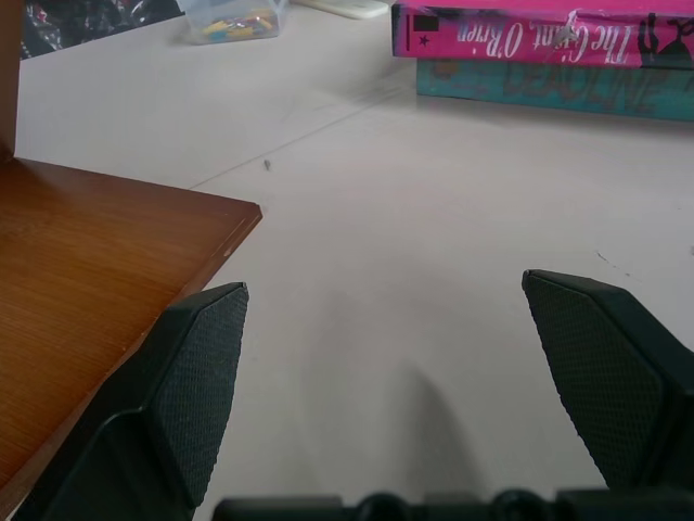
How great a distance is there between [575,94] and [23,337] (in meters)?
0.296

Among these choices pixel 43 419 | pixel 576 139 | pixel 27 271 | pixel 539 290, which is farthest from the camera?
pixel 576 139

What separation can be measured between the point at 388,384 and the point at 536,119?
0.194 m

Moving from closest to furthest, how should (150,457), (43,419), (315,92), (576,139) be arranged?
(150,457)
(43,419)
(576,139)
(315,92)

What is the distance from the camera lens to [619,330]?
0.068 metres

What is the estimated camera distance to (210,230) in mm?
189

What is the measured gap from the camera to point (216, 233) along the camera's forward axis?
18.7cm

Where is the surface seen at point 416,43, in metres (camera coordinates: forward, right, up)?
(0.258, 0.042, 0.132)

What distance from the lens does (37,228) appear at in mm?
199

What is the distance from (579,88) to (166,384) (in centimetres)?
27.2

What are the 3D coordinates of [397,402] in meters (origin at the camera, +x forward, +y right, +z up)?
(0.130, 0.015, -0.043)

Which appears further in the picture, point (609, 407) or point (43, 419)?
point (43, 419)

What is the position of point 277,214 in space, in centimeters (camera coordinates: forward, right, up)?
(20.4, -3.3, 2.3)

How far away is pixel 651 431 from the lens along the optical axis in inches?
2.41

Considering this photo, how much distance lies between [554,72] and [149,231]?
23.7cm

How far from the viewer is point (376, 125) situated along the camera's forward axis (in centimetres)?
25.8

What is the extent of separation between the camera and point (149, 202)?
208 mm

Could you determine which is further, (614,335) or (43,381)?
(43,381)

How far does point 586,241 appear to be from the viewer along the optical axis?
6.80 inches

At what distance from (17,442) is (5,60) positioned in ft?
0.623

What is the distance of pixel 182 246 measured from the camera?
0.183 meters

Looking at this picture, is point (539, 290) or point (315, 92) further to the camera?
point (315, 92)

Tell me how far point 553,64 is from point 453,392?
0.209m
